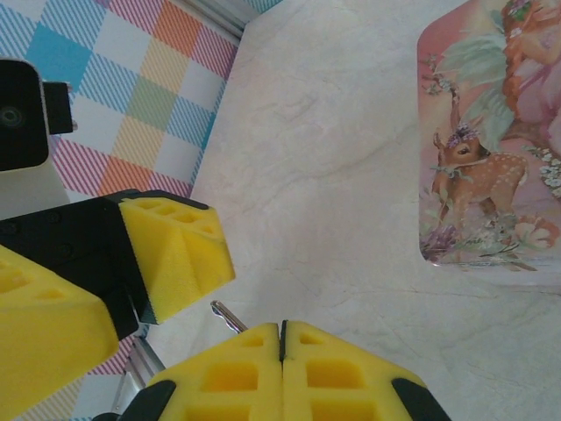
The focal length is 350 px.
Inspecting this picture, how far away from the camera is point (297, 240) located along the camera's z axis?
1.383 ft

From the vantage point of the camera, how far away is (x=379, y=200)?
0.344 m

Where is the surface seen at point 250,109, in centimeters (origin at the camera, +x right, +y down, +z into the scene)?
(-4.7, -18.5, 62.1)

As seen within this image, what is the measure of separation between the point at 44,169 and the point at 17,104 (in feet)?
0.097

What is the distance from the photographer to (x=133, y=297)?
0.163 metres

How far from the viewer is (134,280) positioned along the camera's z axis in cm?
15.8

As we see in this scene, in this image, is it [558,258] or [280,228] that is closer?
[558,258]

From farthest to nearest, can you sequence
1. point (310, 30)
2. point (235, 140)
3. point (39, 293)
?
point (235, 140) → point (310, 30) → point (39, 293)

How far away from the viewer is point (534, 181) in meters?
0.169

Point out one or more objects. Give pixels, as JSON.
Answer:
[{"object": "key", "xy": [225, 317]}]

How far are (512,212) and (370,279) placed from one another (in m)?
0.170

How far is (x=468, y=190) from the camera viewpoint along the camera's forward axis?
192 millimetres

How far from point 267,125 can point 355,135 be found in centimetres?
19.8

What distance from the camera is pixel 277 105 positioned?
55.1cm

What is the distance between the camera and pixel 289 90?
535 mm

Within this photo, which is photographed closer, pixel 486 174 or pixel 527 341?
pixel 486 174

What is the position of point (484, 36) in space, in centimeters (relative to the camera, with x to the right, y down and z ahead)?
(12.9, -10.8, 21.1)

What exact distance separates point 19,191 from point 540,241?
0.234m
